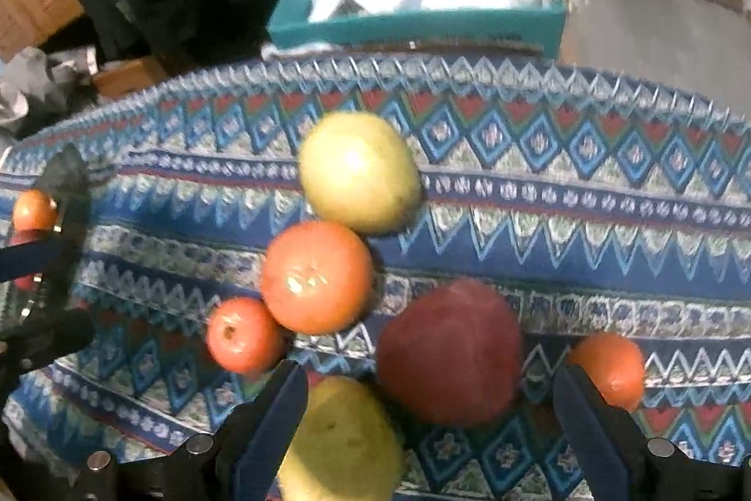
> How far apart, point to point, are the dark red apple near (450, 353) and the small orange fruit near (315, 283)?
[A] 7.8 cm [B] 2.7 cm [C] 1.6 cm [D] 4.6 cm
[A]
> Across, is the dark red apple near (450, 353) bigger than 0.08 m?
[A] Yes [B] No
[B]
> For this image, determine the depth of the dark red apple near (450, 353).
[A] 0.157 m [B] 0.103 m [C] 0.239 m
[A]
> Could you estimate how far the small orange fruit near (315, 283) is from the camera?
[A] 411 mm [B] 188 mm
[B]
